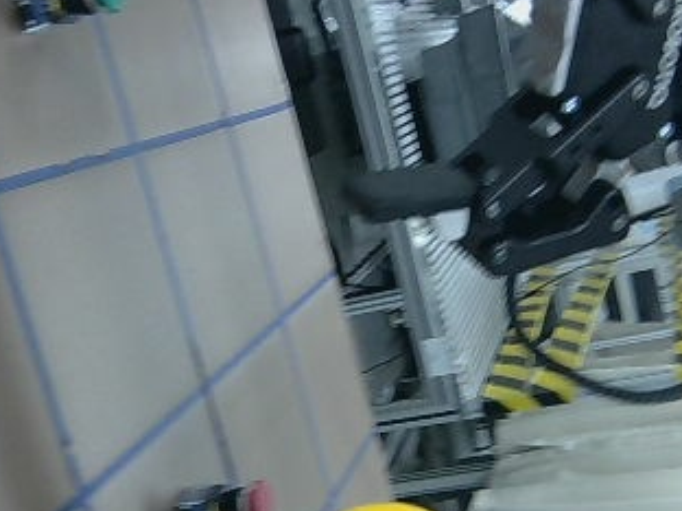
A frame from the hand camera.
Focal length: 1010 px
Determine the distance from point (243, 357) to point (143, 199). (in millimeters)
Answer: A string stretched from point (243, 357) to point (143, 199) would measure 228 mm.
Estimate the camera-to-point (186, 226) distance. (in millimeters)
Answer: The depth of point (186, 226) is 1021 mm.
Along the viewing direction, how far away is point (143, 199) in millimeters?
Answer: Point (143, 199) has a depth from the camera of 944 mm.
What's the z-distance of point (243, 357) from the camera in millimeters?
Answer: From the lens, point (243, 357) is about 1085 mm away.
